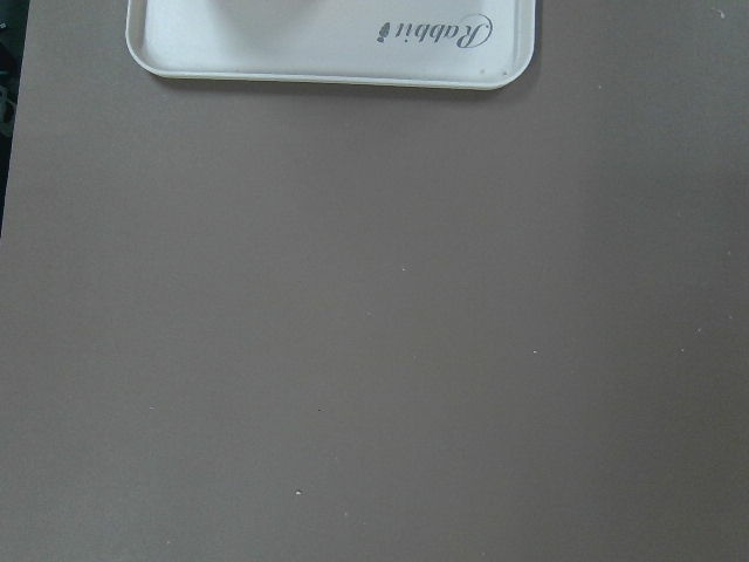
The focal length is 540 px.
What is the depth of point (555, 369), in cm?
39.4
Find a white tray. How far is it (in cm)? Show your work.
Location: (327, 53)
Edges: (126, 45), (534, 45)
Size in the image = 534 - 126 = 408 px
Real size ~ 30.6 cm
Distance = focal length * real size / size in the image = 540 * 30.6 / 408 = 40.5 cm
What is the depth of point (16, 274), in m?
0.406
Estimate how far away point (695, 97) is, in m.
0.402
